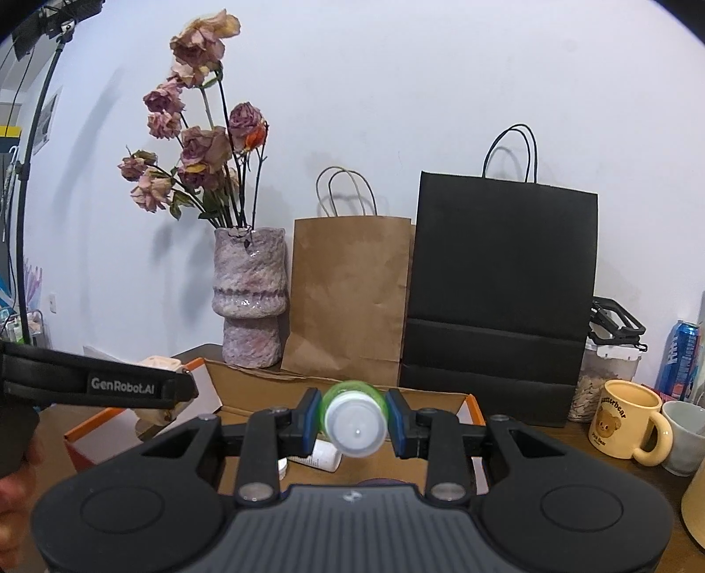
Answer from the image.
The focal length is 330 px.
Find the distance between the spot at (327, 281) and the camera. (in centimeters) 52.3cm
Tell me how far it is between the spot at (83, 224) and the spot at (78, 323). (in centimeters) 39.6cm
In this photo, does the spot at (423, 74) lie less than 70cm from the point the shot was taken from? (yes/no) yes
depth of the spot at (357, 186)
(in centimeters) 53.9cm
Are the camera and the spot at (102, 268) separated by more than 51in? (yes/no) no
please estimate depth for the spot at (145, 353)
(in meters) 0.814m
